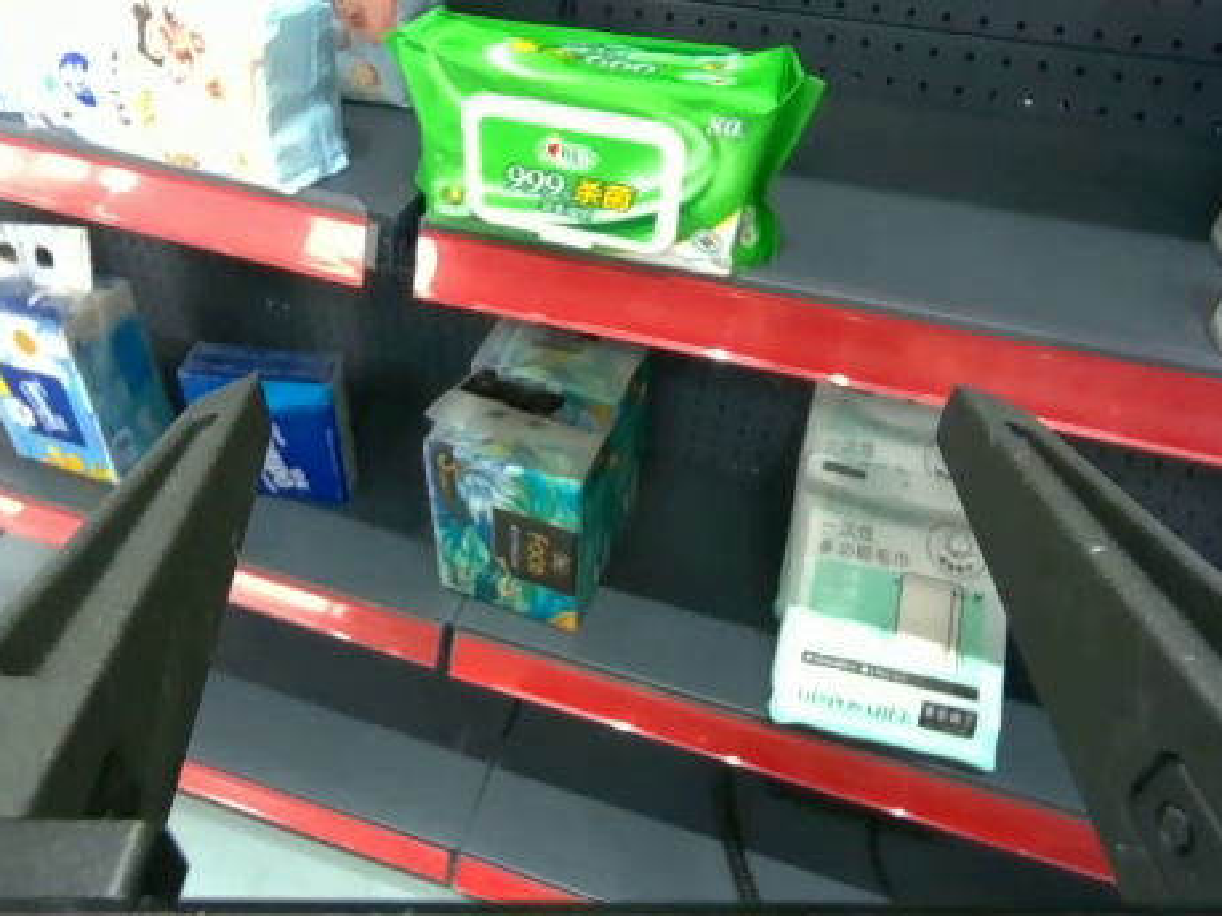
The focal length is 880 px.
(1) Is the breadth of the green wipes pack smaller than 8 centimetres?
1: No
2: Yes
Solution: 1
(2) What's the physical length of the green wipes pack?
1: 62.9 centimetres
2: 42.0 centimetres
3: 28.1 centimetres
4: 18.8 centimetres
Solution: 4
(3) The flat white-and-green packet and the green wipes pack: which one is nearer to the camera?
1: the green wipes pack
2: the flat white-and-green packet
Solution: 1
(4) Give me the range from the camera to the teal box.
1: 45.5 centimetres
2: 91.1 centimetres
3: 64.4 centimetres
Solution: 3
